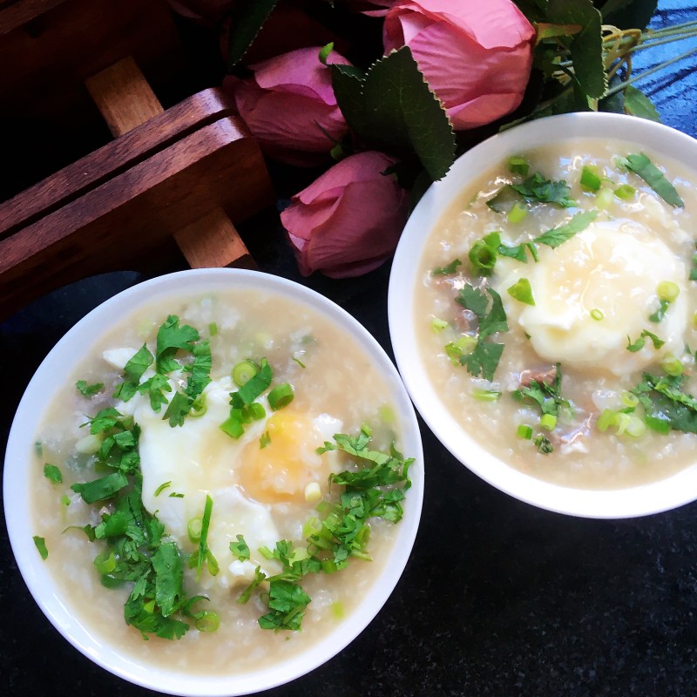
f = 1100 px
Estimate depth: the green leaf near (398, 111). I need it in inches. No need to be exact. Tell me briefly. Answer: Measured from the camera, the green leaf near (398, 111) is 15 in away.
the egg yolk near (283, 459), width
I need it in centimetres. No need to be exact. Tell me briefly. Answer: The span of the egg yolk near (283, 459) from edge to edge is 3 cm.
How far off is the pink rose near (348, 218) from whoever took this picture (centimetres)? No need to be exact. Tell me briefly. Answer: Seen from the camera, the pink rose near (348, 218) lies at a depth of 41 cm.
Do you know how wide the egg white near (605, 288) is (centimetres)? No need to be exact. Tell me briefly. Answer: The true width of the egg white near (605, 288) is 6 cm.
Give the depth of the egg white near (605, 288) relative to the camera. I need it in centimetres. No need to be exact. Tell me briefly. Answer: The egg white near (605, 288) sits 39 cm from the camera.
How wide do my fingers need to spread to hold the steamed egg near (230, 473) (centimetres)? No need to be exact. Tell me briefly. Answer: In reality, the steamed egg near (230, 473) is 6 cm wide.
